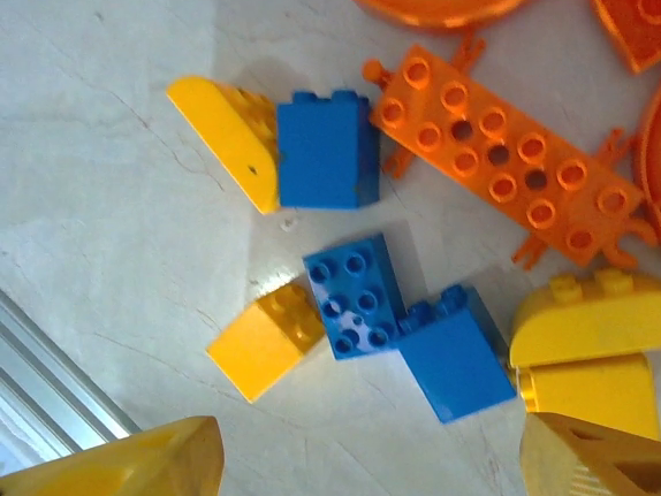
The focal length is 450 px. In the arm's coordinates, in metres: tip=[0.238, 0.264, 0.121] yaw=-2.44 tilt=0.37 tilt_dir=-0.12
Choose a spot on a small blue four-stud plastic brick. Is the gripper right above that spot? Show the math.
Small blue four-stud plastic brick: pixel (449, 340)
Where the gripper would land: (424, 322)
Error right in the picture ≈ 0.010 m
Error up in the picture ≈ -0.006 m
Picture right, in the arm's axes = (cos(yaw), sin(yaw)) = (cos(-2.44), sin(-2.44)) = (-0.764, -0.645)
Picture up, in the arm's axes = (-sin(yaw), cos(yaw)) = (0.645, -0.764)
Move = error right × picture right + error up × picture up = 0.010 × (-0.764, -0.645) + (-0.006) × (0.645, -0.764) = (-0.012, -0.002) m
Goal = tip + move = (0.238, 0.264) + (-0.012, -0.002) = (0.226, 0.262) m
Distance to move = √((-0.012)² + (-0.002)²) = 0.012 m
Lined up (within 0.02 m)? 0.012 < 0.02, so yes
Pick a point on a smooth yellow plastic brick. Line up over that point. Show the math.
Smooth yellow plastic brick: pixel (234, 119)
Where the gripper would land: (424, 322)
Error right in the picture ≈ -0.073 m
Error up in the picture ≈ 0.076 m
Picture right, in the arm's axes = (cos(yaw), sin(yaw)) = (cos(-2.44), sin(-2.44)) = (-0.764, -0.645)
Picture up, in the arm's axes = (-sin(yaw), cos(yaw)) = (0.645, -0.764)
Move = error right × picture right + error up × picture up = -0.073 × (-0.764, -0.645) + 0.076 × (0.645, -0.764) = (0.105, -0.011) m
Goal = tip + move = (0.238, 0.264) + (0.105, -0.011) = (0.343, 0.253) m
Distance to move = √(0.105² + (-0.011)²) = 0.106 m
Lined up before the move (within 0.02 m)? 0.106 ≥ 0.02, so no
